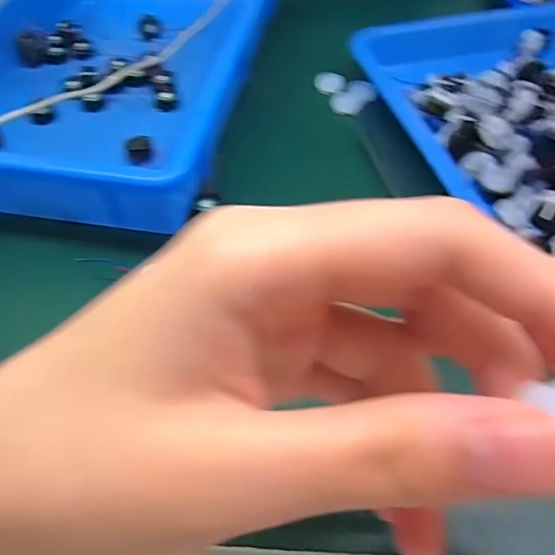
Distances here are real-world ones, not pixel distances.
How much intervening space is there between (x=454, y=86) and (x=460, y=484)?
0.378m

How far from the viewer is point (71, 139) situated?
395mm

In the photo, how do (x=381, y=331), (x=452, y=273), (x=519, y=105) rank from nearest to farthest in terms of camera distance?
1. (x=452, y=273)
2. (x=381, y=331)
3. (x=519, y=105)

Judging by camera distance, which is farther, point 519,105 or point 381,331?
point 519,105

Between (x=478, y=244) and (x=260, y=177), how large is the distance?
0.282 metres

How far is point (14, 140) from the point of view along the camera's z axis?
1.212ft

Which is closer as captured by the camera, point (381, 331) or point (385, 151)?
point (381, 331)

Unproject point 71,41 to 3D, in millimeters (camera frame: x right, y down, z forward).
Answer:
(-200, -229, 451)

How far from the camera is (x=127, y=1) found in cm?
46.5

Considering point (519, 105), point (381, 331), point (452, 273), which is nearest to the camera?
point (452, 273)

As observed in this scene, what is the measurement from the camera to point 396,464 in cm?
8.1

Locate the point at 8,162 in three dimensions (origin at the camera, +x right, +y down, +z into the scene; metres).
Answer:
(-0.207, -0.089, 0.354)

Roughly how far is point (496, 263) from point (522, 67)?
1.225 feet

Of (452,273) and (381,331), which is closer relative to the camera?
(452,273)

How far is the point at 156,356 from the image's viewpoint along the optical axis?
3.44 inches

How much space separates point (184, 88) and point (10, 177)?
0.526ft

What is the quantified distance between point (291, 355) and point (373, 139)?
0.298 m

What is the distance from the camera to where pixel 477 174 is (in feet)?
1.083

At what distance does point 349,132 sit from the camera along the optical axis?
391 millimetres

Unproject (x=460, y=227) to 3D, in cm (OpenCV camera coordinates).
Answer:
(3.1, -0.9, 8.6)

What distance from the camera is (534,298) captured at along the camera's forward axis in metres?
0.086

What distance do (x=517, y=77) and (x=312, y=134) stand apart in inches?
6.28

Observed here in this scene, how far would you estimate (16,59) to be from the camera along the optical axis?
1.389 feet
